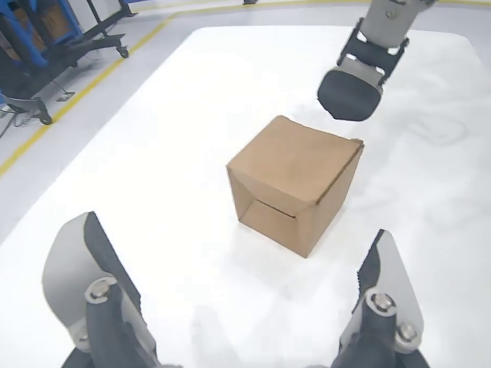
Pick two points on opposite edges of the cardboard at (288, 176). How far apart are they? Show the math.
True size ≈ 10.9 cm
Edges: (258, 231), (315, 129)
Size in pixels = √((315 - 258)² + (231 - 129)²) = 117 px
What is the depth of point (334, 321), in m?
0.210
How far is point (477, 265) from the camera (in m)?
0.221
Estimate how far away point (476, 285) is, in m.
0.212
